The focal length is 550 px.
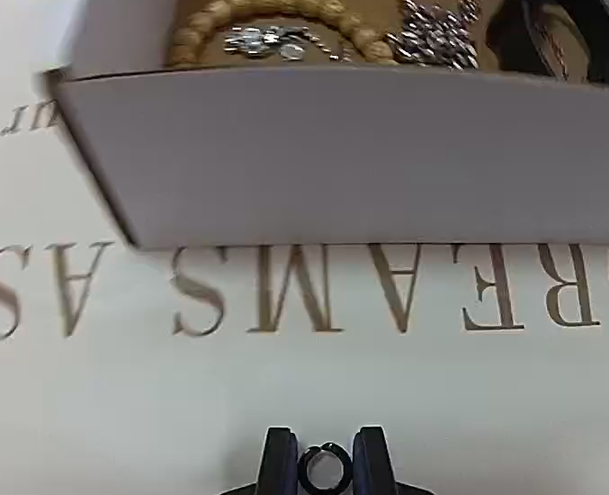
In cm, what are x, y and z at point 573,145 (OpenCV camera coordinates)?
(5.8, -2.3, 10.9)

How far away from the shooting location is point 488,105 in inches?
3.85

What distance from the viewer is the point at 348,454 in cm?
12.7

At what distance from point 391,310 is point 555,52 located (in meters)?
0.128

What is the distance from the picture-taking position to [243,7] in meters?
0.184

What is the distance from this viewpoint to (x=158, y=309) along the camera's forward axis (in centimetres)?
14.3

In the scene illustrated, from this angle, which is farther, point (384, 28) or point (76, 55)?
point (384, 28)

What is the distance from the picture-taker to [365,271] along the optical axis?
150mm

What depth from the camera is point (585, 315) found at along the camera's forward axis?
0.147 meters

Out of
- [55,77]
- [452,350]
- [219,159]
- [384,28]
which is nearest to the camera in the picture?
[55,77]

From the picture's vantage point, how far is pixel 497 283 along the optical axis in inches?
5.93

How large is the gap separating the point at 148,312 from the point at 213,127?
0.203 ft

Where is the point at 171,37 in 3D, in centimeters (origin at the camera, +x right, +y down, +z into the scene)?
(-4.7, -7.4, 18.1)

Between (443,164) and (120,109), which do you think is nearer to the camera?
(120,109)

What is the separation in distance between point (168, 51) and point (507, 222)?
122mm

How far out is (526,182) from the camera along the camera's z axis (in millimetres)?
124

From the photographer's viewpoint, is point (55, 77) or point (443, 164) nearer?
point (55, 77)

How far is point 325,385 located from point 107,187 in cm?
7.2

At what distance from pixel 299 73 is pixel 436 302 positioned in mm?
81

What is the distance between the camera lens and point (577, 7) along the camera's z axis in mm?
187

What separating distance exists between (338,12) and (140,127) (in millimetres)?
111

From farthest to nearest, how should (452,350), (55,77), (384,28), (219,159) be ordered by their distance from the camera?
(384,28)
(452,350)
(219,159)
(55,77)

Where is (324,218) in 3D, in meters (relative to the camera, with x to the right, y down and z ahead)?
(0.005, -0.007, 0.138)
